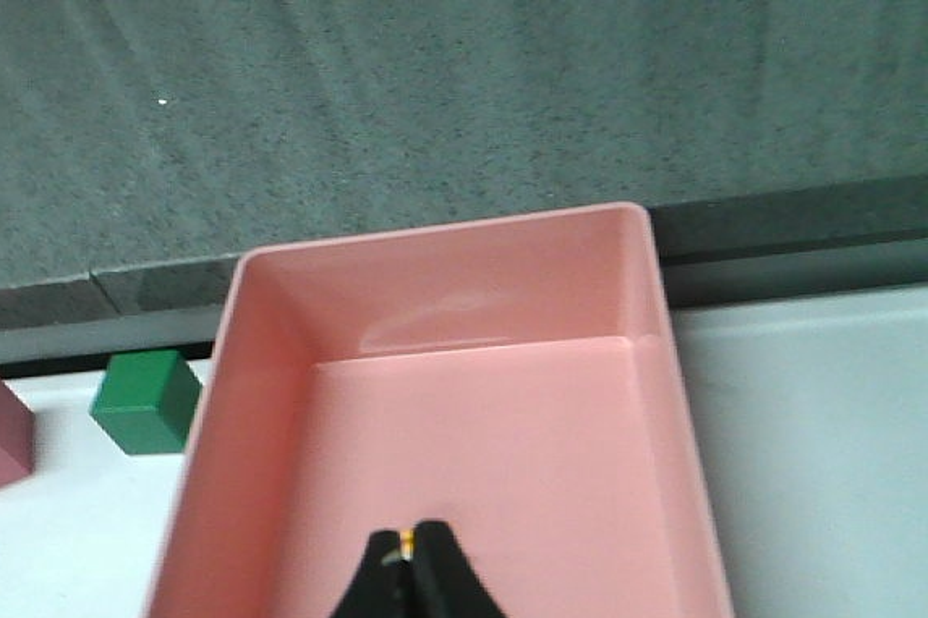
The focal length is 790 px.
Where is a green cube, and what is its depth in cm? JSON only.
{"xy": [144, 403], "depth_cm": 50.5}
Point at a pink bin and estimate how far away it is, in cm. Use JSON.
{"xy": [472, 376], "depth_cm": 51.2}
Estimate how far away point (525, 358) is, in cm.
51.1
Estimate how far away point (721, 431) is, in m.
0.448
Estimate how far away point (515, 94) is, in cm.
51.2
